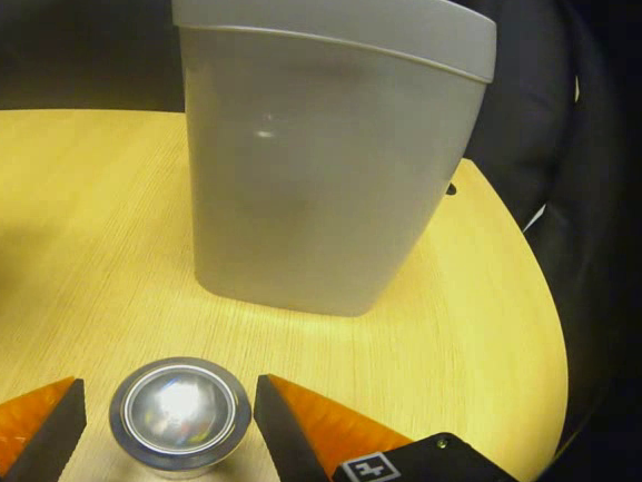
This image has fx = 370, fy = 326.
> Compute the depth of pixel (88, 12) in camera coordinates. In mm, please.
378 mm.
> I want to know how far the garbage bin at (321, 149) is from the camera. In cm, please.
18.9 cm.
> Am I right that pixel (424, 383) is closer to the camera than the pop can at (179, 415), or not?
No.
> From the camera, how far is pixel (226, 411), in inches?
5.2 in.
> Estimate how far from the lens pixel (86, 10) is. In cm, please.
37.3 cm.
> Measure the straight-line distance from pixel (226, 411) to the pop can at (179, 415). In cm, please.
2.0 cm.
